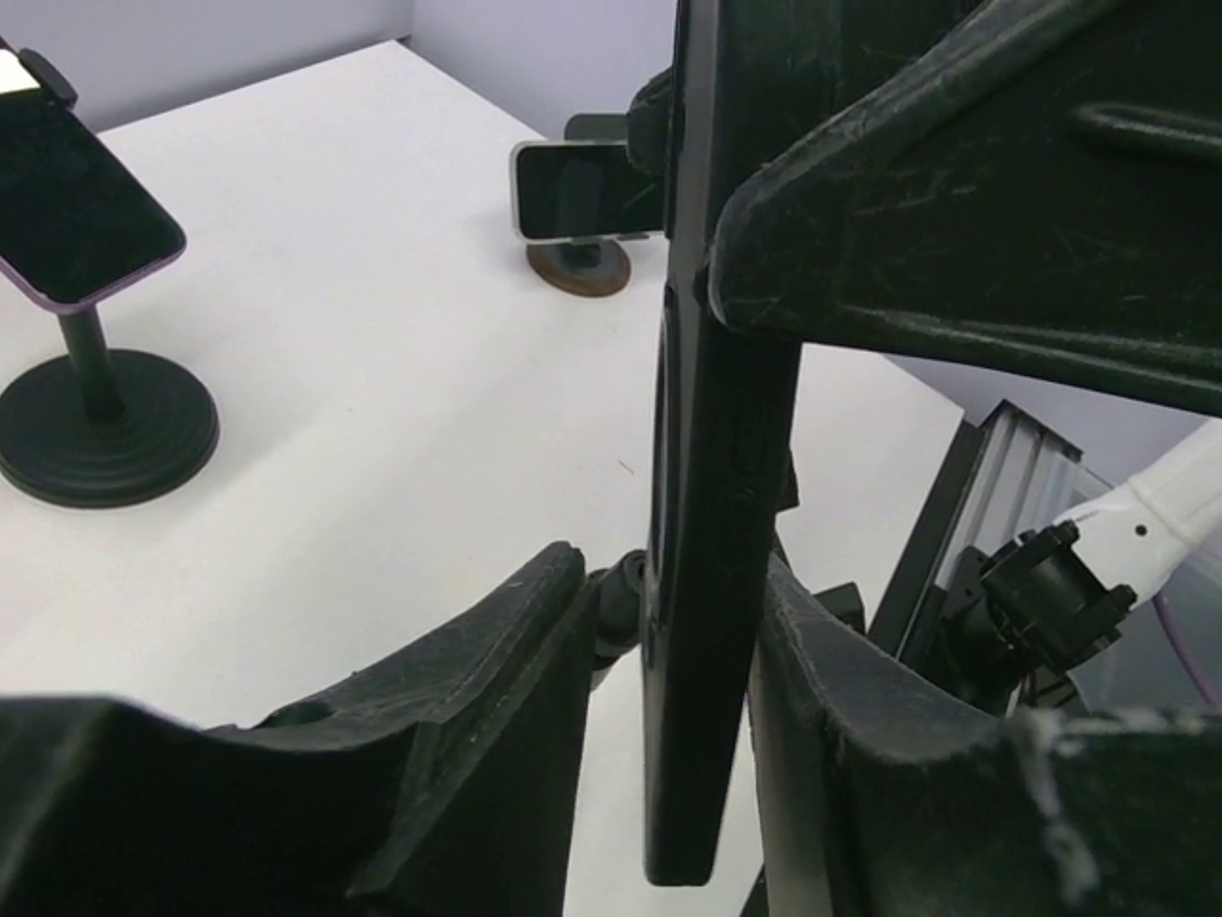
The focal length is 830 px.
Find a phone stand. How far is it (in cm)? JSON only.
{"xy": [104, 425], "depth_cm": 47.2}
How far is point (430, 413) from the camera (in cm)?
57.7
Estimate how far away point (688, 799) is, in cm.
13.2
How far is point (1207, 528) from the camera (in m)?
0.454
